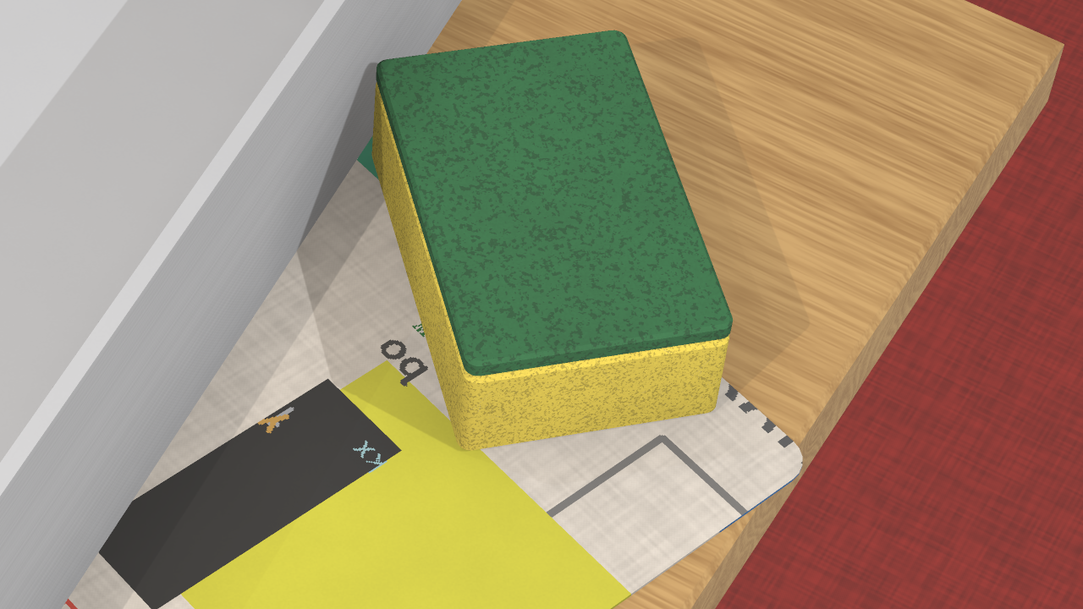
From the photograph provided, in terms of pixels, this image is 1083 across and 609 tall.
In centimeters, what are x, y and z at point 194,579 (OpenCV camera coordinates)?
(-8.8, 7.0, 78.3)

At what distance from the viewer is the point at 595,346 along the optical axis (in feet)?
2.601

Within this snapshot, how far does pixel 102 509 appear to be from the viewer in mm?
777

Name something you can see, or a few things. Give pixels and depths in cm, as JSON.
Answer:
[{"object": "sponge", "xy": [547, 239], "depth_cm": 81.4}]

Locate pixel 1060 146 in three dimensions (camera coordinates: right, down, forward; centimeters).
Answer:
(34.4, -10.5, 204.4)

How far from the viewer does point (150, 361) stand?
0.770 m

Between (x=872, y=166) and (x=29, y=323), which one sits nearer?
(x=29, y=323)

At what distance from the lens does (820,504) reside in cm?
183.9

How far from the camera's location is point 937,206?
88.6 cm

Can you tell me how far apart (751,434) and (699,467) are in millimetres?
19

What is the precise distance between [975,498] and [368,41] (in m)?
1.067

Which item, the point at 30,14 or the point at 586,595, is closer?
the point at 586,595

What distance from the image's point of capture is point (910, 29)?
3.057ft

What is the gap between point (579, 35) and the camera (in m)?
0.863

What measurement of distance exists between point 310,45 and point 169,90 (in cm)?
9.7

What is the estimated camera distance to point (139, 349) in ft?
2.488

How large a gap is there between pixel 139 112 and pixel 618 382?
6.72 inches
